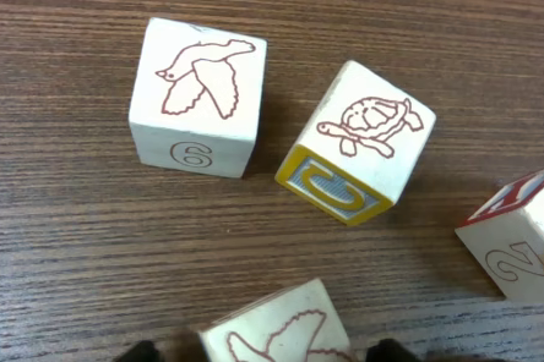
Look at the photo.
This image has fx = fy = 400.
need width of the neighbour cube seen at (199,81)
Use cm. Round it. Somewhere near 3 cm.
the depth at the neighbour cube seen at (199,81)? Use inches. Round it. The depth is 4 in.
